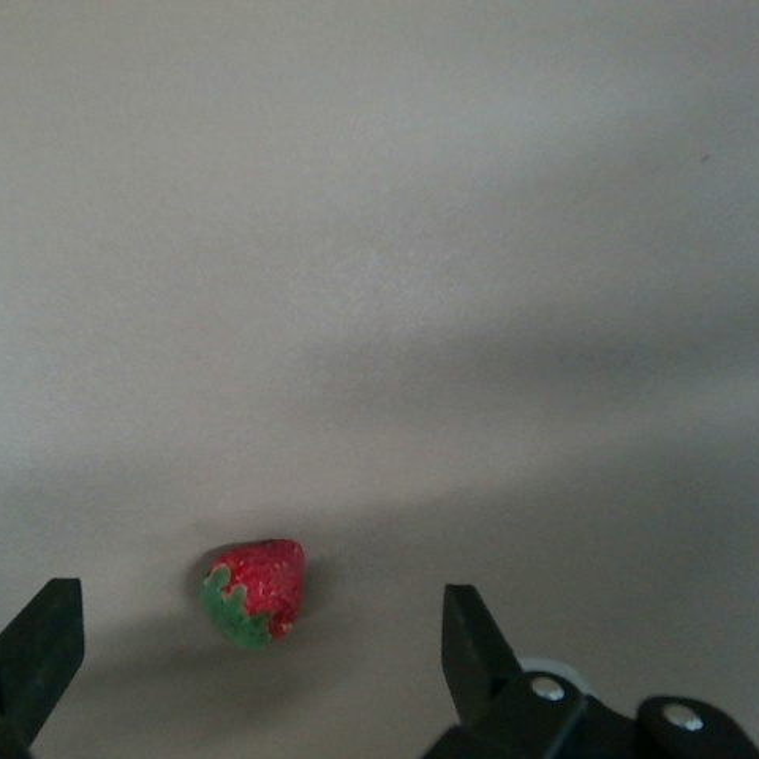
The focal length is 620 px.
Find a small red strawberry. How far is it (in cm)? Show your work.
Position in the image: (250, 592)
Edges: (253, 543), (253, 649)
Size in pixels = 649 - 543 = 106 px
Actual size: about 3.2 cm
Depth = focal length * actual size / size in pixels = 620 * 3.2 / 106 = 18.7 cm
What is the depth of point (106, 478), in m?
0.201
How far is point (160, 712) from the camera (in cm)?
20.4
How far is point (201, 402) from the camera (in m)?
0.205
